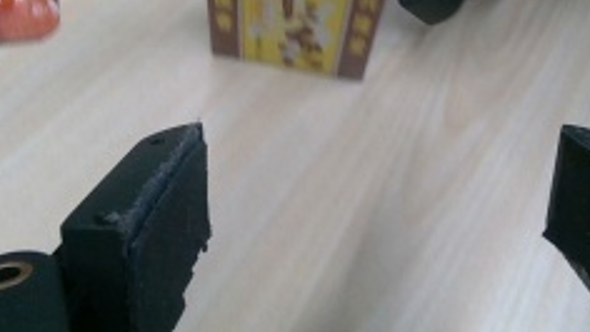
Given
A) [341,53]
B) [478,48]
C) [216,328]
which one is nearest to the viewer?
[216,328]

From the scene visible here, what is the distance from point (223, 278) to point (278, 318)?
0.02 m

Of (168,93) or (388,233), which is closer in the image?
(388,233)

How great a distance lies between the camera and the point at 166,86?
0.651 feet

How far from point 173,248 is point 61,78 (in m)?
0.14

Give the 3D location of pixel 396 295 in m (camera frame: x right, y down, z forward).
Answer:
(0.031, 0.039, 0.166)

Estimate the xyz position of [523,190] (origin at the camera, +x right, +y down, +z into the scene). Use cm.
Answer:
(8.2, 0.9, 18.9)

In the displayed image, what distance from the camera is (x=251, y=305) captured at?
0.530 ft

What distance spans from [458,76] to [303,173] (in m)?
0.08

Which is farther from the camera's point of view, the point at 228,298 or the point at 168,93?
the point at 168,93

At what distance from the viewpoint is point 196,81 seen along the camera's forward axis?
0.20m

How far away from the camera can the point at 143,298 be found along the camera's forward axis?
7.3 centimetres

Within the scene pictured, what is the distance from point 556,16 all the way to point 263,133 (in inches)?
5.95

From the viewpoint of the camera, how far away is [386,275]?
16.9 cm

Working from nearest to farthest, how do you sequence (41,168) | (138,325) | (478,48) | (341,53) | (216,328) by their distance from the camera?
(138,325) < (216,328) < (41,168) < (341,53) < (478,48)

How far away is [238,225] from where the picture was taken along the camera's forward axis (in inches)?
6.84

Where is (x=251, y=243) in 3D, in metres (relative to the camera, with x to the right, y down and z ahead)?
(-0.013, 0.024, 0.171)

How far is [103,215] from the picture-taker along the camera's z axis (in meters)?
0.07

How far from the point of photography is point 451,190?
0.19 metres

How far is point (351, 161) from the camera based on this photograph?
189 millimetres

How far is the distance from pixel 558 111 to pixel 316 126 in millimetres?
99

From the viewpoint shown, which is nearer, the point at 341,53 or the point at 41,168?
the point at 41,168

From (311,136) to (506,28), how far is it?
0.355 ft
